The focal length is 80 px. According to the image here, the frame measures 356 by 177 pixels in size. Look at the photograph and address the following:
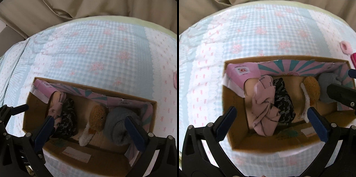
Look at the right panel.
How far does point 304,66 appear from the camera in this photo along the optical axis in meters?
0.175

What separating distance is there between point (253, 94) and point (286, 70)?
0.341 feet

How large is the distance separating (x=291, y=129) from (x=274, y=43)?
0.273 meters

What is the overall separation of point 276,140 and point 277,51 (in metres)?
0.252

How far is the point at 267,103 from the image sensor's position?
186 mm

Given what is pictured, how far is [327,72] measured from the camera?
0.646 ft

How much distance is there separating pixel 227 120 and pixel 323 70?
0.242m

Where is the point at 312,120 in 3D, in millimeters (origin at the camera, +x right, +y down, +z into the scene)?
(55, 40, 86)

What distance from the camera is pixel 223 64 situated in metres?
0.250

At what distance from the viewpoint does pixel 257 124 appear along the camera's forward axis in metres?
0.191

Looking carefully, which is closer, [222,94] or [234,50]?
[222,94]

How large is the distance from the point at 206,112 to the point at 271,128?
0.741ft

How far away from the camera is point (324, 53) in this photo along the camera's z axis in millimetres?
250

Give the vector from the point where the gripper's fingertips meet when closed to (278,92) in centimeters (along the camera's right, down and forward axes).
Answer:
(1.8, -1.8, 6.4)

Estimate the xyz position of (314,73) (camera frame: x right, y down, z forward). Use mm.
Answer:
(134, -41, 212)

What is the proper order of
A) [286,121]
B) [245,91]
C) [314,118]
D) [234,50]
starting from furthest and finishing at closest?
[234,50] → [245,91] → [286,121] → [314,118]

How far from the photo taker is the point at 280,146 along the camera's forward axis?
0.130m

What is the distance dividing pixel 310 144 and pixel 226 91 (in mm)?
188

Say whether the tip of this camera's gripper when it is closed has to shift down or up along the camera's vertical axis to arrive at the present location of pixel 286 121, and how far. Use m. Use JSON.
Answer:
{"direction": "down", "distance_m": 0.053}

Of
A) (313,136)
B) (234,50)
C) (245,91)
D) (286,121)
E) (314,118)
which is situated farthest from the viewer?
(234,50)

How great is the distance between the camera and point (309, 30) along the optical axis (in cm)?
26.8

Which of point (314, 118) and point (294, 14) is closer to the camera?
point (314, 118)

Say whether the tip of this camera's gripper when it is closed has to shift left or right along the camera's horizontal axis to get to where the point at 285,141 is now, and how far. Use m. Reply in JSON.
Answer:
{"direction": "right", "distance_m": 0.027}

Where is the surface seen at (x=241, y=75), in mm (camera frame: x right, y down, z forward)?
(-63, -30, 196)

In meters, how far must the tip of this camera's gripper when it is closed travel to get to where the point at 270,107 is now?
0.058

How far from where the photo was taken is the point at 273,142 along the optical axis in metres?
0.146
